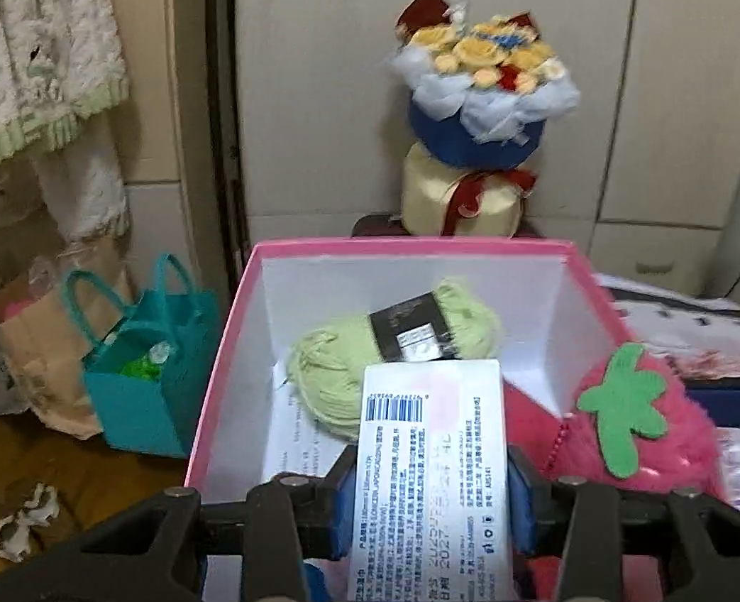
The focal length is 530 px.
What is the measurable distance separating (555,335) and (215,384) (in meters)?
0.231

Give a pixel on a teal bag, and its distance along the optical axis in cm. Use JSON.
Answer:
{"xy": [137, 385], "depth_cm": 80.1}

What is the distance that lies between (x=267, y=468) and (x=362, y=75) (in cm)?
74.1

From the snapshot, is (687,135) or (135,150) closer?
(687,135)

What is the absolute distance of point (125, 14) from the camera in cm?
86.3

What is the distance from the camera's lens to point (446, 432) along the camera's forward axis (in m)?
0.136

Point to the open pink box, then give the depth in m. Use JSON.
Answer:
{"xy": [224, 350], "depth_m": 0.243}

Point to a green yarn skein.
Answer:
(393,350)

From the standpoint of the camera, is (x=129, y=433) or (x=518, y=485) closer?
(x=518, y=485)

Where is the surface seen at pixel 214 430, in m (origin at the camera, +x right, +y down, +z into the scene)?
(-0.066, 0.053, 0.212)

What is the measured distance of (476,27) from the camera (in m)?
0.659

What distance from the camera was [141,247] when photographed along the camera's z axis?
1157 millimetres

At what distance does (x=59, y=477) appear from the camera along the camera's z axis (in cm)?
103.4

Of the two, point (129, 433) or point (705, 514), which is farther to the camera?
point (129, 433)

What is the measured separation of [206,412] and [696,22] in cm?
105.8

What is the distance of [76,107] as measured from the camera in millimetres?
804

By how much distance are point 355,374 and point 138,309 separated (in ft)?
2.735

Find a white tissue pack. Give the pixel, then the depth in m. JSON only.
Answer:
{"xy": [433, 463], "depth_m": 0.131}

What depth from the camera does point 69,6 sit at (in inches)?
28.26

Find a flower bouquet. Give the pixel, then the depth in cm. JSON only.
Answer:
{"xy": [479, 108], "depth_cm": 62.2}

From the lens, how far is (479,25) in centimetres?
66.5

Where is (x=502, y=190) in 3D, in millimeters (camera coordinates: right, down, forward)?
(195, -167, 764)
